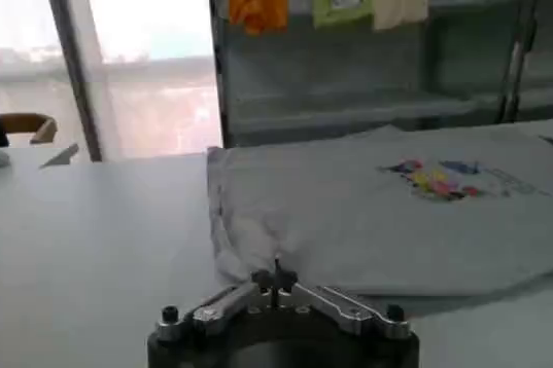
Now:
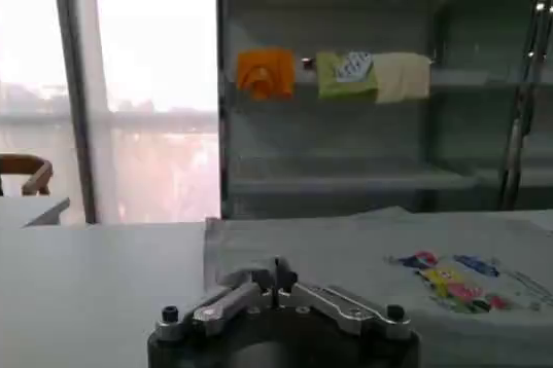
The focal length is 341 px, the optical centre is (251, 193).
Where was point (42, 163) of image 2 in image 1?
[45, 120]
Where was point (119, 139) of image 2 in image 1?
[118, 92]
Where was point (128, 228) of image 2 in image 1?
[135, 162]
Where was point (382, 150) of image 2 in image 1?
[381, 83]
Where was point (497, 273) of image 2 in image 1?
[477, 172]
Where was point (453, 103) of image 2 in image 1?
[454, 26]
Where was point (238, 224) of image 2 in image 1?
[239, 150]
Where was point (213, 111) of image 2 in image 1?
[209, 60]
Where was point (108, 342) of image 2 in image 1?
[128, 240]
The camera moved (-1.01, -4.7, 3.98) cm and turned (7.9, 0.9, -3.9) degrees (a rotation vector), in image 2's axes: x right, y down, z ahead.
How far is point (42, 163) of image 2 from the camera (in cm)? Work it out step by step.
In image 1: (45, 120)
Lens distortion: small
With the camera's turn undone = (45, 120) rotated by (-7.9, -0.9, 3.9) degrees = (46, 154)
Shift in y = 154 − 163 = -9 px, too small to triangulate
Estimated depth ≈ 148.7 cm
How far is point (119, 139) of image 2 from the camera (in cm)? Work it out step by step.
In image 1: (118, 92)
Lens distortion: small
With the camera's turn undone = (118, 92) rotated by (-7.9, -0.9, 3.9) degrees = (122, 132)
Shift in y = 132 − 139 = -7 px, too small to triangulate
Estimated depth ≈ 169.2 cm
